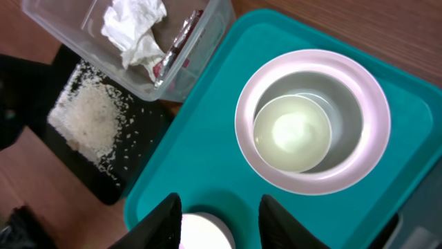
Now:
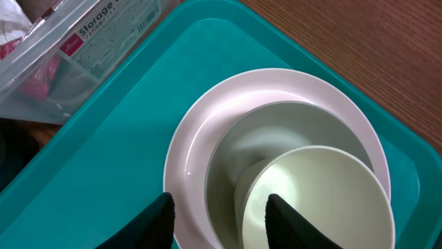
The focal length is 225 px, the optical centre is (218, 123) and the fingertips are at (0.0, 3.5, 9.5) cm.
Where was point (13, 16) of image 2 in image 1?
[156, 52]
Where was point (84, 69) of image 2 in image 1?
[190, 72]
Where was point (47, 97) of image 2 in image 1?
[175, 89]
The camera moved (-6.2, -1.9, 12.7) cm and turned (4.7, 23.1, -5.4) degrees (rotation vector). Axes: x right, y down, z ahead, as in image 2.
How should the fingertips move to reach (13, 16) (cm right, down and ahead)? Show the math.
Same point in image 1: (156, 52)
Lens distortion: small
With the camera's turn undone = (156, 52) rotated by (-4.7, -23.1, 5.4) degrees = (51, 48)
Disparity in x = 51 - 13 = 38 px
Pixels from centre = 51 - 218 = -167 px
Depth = (focal length × move right - pixels from centre × move ahead) / disparity = (225 × (-6.2) - (-167) × 12.7) / 38 = (-1395 - (-2120.9)) / 38 = 725.9 / 38 = 19.1 cm
Right of the camera ≈ -17.6 cm
Down from the camera ≈ -9.1 cm
From the fingertips = (right, down, depth) - fingertips = (-17.6, -9.1, 19.1) - (0.0, 3.5, 9.5) = (-17.6, -12.6, 9.6) cm
Is that point where the fingertips would close? no
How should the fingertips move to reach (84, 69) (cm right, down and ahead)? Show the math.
Same point in image 1: (190, 72)
Lens distortion: small, but the shift is too small to rely on once the turn is undone
Estimated depth ≈ 15.3 cm
Right of the camera = (x - centre x) × depth / focal length = (84 - 218) × 15.3 / 225 = -9.1 cm
Down from the camera = (y - centre y) × depth / focal length = (69 - 123) × 15.3 / 225 = -3.7 cm
From the fingertips = (right, down, depth) - fingertips = (-9.1, -3.7, 15.3) - (0.0, 3.5, 9.5) = (-9.1, -7.2, 5.8) cm
Is that point where the fingertips would close? no
